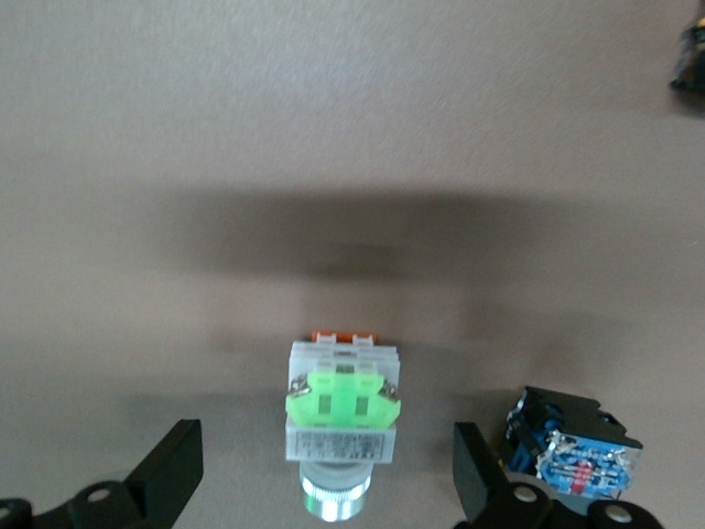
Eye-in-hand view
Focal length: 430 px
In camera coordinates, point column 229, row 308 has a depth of 15 centimetres.
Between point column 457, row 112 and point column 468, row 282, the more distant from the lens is point column 468, row 282.
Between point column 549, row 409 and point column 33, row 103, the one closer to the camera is point column 33, row 103.
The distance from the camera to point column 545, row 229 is 15 centimetres.
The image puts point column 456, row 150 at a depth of 14 centimetres.
